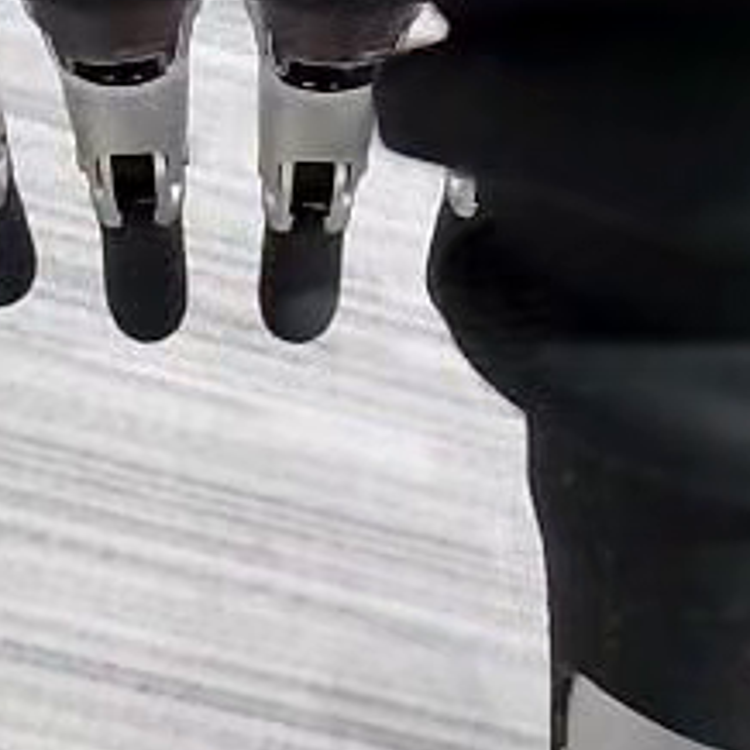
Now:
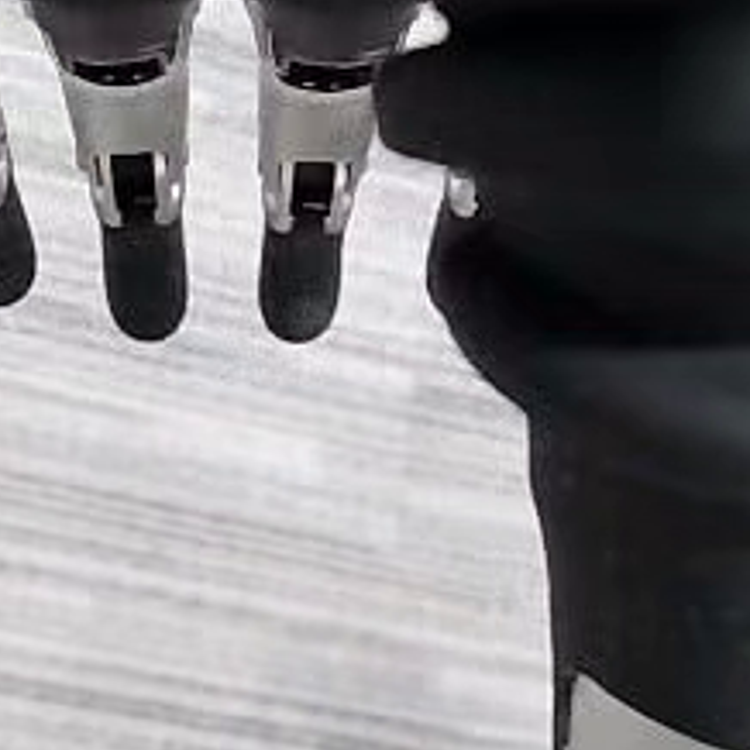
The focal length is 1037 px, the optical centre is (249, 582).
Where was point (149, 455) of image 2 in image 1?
[259, 447]
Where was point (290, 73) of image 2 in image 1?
on the gripper
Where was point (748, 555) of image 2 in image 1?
on the gripper
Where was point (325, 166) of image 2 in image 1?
on the gripper
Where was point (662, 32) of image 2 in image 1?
on the gripper
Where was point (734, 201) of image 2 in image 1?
on the gripper
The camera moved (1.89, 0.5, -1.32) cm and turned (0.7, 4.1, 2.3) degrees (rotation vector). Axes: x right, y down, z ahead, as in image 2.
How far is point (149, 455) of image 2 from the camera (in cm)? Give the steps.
Same point in image 1: (259, 447)
Lens distortion: small
With the camera's turn undone = (259, 447) rotated by (-0.7, -4.1, -2.3) degrees = (180, 461)
Shift in x = 180 − 149 = 31 px
Pixels from centre = 180 − 249 = -69 px
Depth = (focal length × move right − pixels from centre × move ahead) ÷ shift = (1037 × 1.89 − (-69) × (-1.32)) ÷ 31 = (1959.93 − 91.08) ÷ 31 = 1868.85 ÷ 31 = 60.3 cm
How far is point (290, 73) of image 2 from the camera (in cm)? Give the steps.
Same point in image 1: it moves with the camera, so can't triangulate
Depth ≈ 14.5 cm
